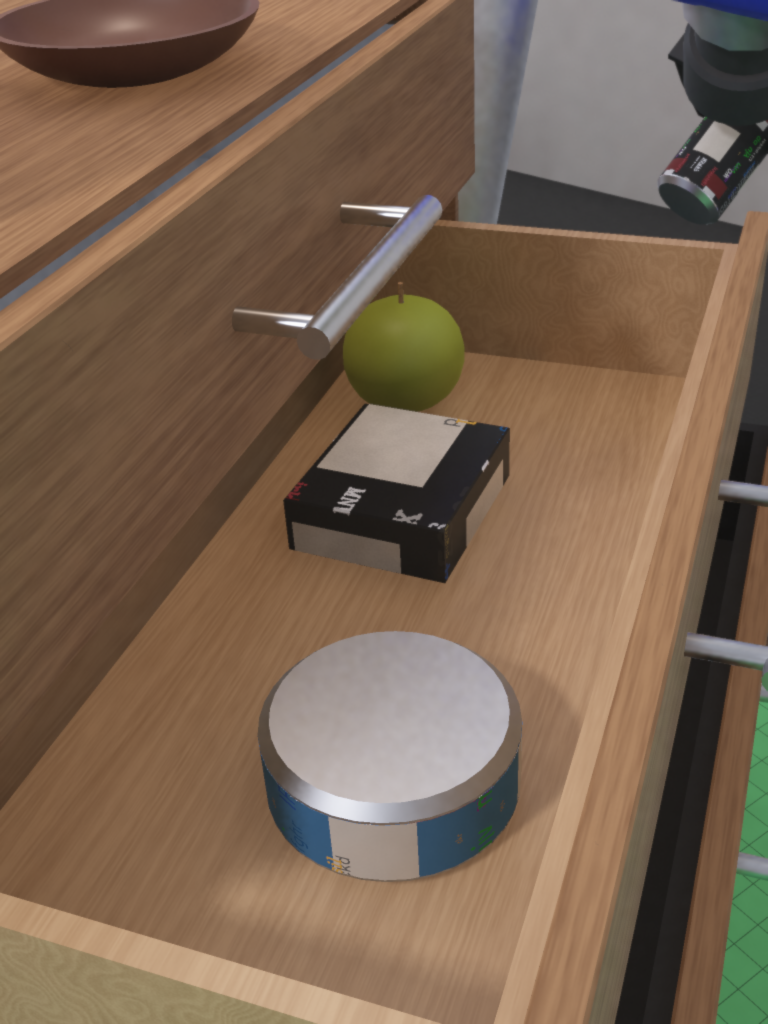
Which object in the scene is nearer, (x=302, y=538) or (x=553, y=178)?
(x=302, y=538)

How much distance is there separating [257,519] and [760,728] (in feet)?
1.12

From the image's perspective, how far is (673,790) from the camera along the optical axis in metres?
0.52

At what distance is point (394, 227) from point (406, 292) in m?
0.23

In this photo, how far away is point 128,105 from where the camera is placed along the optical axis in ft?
1.27

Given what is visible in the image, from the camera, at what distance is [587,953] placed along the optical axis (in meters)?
0.24

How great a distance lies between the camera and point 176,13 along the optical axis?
447 millimetres

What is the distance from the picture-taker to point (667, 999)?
0.36 metres

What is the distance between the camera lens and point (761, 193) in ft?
10.50

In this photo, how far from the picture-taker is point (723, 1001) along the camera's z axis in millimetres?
550

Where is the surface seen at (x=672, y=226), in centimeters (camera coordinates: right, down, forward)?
(80.8, -80.0, 330.5)

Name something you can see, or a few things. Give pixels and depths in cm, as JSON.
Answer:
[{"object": "box", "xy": [399, 491], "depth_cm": 49.4}]

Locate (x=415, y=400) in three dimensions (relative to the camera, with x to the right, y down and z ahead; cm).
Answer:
(1.5, -5.4, 57.6)

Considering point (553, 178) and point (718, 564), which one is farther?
point (553, 178)

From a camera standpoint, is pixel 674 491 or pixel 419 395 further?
pixel 419 395

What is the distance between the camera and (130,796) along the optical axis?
0.40 metres

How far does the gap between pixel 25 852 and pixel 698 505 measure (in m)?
0.24

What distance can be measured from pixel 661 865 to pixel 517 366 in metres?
0.27
